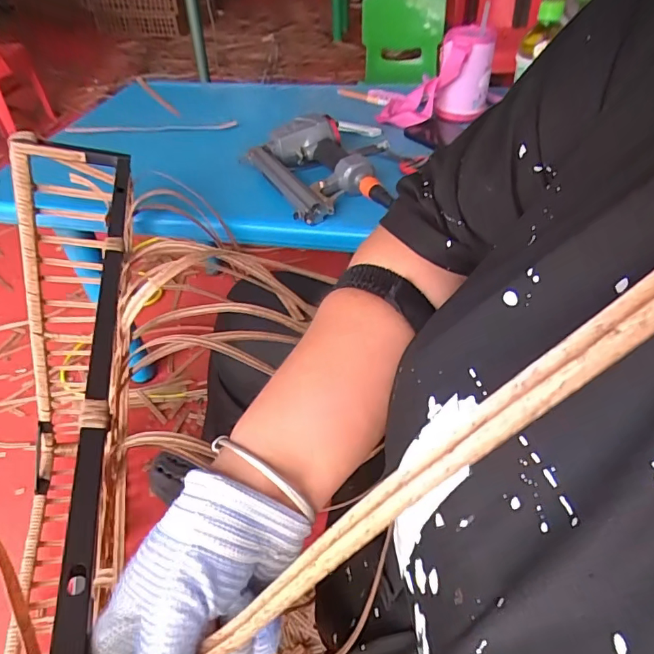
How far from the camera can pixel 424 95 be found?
86.6 cm

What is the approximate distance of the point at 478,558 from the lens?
0.590 ft

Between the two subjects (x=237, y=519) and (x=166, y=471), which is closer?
(x=237, y=519)

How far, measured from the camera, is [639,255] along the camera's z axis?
165 mm

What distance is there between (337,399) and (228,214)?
107.3 cm

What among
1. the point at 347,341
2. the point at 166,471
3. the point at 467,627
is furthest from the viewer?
the point at 166,471

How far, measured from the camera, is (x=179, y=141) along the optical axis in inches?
37.59

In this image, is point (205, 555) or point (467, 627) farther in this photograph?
point (205, 555)

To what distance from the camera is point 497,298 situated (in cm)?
20.1

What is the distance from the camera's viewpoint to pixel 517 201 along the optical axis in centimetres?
24.8

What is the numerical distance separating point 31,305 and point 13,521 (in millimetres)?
458

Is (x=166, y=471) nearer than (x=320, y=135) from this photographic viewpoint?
No

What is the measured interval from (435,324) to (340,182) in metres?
0.461

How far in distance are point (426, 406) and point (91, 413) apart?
22.7 cm

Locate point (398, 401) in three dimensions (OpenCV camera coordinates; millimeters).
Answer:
(36, 38, 244)

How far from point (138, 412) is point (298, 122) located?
26.85 inches

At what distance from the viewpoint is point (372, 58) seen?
68.38 inches

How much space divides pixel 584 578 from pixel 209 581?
145mm

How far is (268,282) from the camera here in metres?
0.451

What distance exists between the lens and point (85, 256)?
27.74 inches

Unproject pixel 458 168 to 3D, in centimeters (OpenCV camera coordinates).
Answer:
(7.9, -9.6, 29.2)

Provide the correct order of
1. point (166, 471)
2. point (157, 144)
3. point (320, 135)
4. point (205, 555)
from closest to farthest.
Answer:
point (205, 555) → point (320, 135) → point (166, 471) → point (157, 144)

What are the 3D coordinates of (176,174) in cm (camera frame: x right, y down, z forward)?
(-33.2, -33.8, 107.0)
